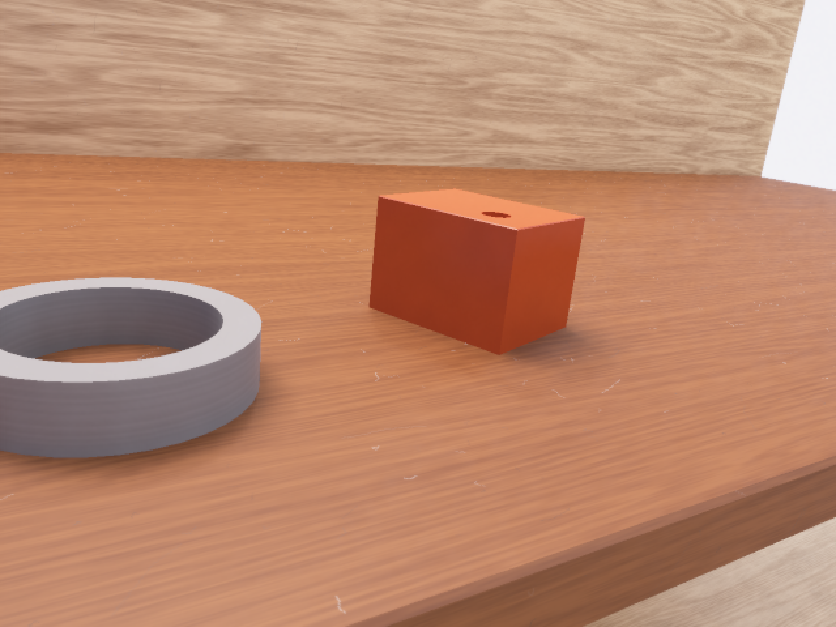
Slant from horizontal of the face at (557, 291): 90 degrees
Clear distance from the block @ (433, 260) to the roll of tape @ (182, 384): 90 mm
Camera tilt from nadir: 72 degrees
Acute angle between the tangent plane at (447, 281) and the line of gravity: 0 degrees
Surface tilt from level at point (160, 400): 90 degrees
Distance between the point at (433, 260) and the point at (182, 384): 149 mm
